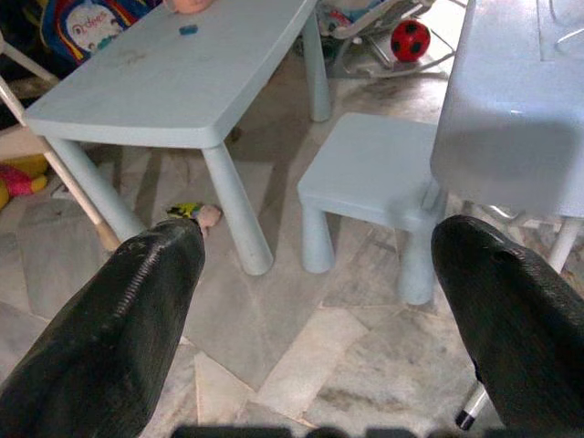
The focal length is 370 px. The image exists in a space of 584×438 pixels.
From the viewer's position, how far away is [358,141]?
2.753ft

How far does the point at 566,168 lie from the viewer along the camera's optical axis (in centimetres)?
13.6

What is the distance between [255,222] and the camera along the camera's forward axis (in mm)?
878

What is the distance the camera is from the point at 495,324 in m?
0.073

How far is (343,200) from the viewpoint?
29.69 inches

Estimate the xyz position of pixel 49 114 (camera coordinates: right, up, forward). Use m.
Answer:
(-0.541, 0.230, 0.823)

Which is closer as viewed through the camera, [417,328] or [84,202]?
[417,328]

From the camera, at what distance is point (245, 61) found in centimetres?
80.7

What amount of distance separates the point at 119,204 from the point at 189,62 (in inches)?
17.31

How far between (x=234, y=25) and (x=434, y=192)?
2.129 feet

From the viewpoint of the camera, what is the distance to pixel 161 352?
0.076m

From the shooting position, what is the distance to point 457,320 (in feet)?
0.296

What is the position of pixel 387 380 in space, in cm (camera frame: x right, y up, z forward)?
(20.1, -35.0, 79.8)

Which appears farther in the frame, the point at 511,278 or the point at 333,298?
the point at 333,298

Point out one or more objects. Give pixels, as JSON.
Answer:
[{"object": "matching stool", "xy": [375, 170]}]

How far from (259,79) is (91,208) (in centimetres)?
63.5

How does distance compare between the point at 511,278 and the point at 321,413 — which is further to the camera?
the point at 321,413

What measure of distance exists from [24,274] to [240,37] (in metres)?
0.948
